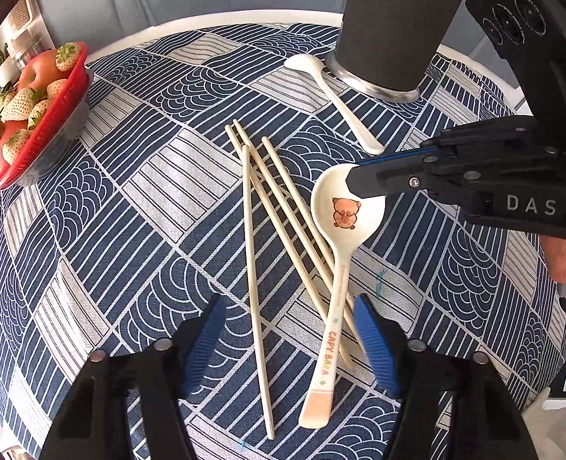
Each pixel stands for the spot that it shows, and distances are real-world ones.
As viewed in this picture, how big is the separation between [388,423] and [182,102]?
291 millimetres

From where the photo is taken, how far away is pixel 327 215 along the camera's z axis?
0.426ft

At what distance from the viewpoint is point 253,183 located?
149 mm

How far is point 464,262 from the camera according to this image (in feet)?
0.457

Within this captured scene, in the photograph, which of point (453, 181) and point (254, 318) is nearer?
point (453, 181)

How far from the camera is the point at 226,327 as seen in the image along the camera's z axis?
118 mm

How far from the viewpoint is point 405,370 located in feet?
0.213

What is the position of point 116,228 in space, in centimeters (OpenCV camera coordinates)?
(-11.4, -0.2, 13.4)

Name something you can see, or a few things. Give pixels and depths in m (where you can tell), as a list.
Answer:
- blue-and-white tablecloth (133,216): 0.138 m
- plain white spoon (339,104): 0.175 m
- black utensil holder (394,35)
- white capybara-print spoon (343,232)

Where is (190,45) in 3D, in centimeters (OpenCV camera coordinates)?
(-12.3, -24.3, 22.6)

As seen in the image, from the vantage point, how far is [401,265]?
13.6 cm

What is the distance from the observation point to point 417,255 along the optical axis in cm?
14.0

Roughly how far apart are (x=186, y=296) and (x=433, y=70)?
416mm

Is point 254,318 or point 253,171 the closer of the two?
point 254,318

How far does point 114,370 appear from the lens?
61 millimetres

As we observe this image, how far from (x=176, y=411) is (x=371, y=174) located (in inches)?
4.60

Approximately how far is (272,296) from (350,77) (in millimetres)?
209

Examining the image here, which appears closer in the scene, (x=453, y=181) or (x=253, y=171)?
(x=453, y=181)
